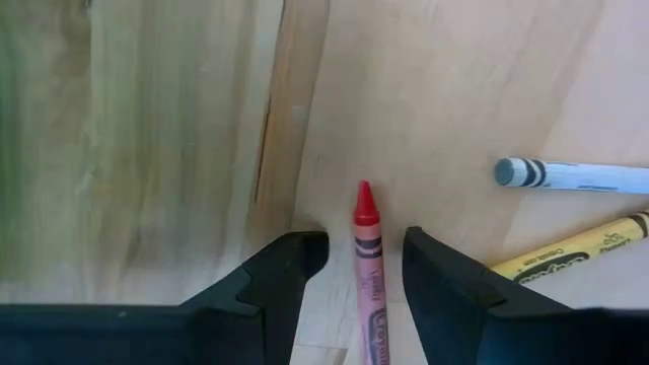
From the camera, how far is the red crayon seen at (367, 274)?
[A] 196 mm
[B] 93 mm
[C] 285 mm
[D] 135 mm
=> B
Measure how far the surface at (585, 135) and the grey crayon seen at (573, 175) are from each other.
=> 12 mm
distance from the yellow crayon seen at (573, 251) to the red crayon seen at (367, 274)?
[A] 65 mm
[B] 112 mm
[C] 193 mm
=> A
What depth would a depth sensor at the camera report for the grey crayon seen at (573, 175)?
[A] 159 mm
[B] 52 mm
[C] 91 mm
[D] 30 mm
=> C
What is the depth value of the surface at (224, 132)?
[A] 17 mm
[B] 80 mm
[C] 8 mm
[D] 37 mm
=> B
